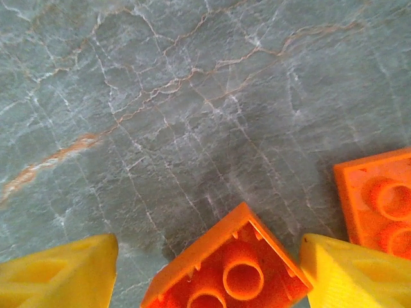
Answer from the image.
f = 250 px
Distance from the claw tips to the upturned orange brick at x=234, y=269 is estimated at 0.012 metres.
